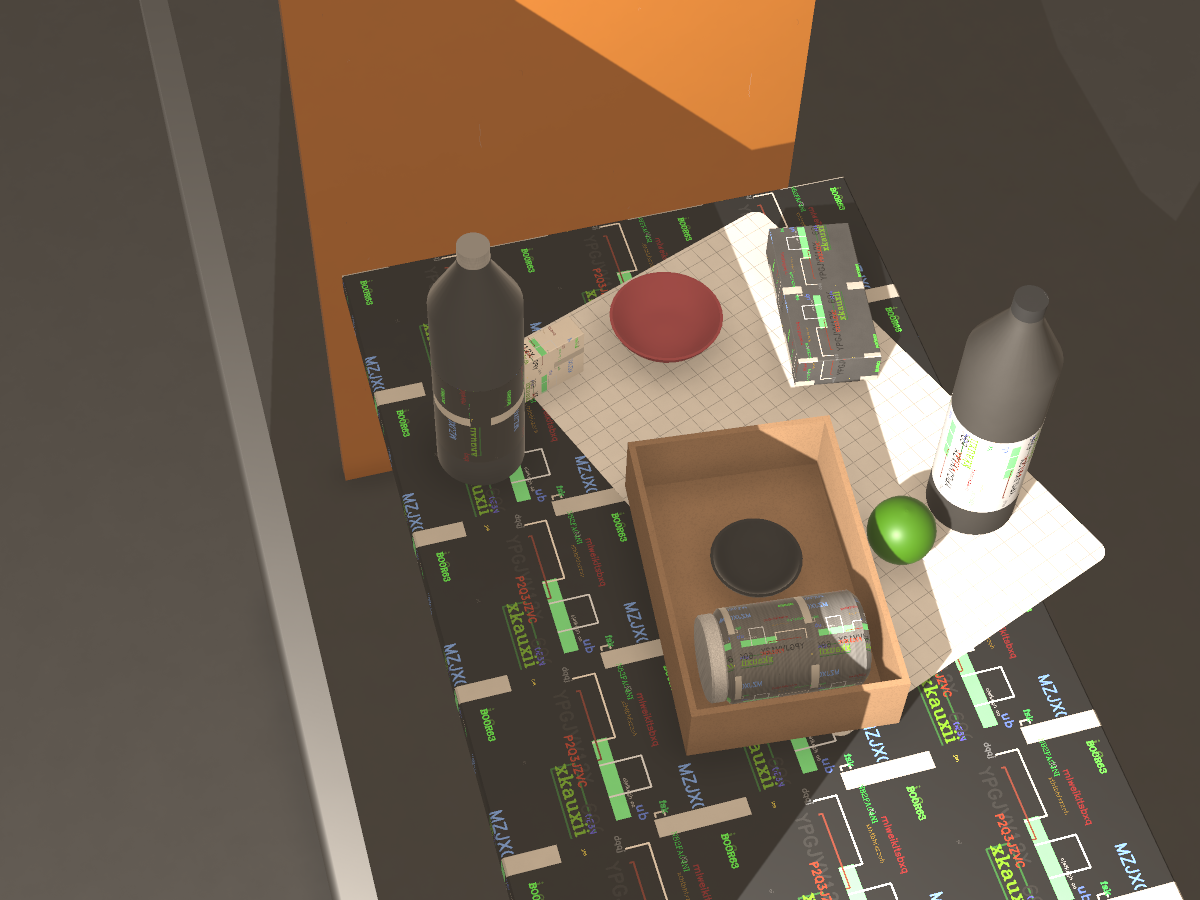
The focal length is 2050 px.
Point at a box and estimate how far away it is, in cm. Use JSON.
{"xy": [822, 305], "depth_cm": 211.9}
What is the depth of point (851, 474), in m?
2.047
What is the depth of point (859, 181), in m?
3.107
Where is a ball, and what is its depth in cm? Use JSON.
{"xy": [901, 530], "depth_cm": 193.7}
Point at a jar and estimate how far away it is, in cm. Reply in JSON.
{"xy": [782, 647], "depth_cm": 183.3}
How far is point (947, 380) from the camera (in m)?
2.893
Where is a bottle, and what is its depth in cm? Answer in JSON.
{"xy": [995, 416], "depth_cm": 185.2}
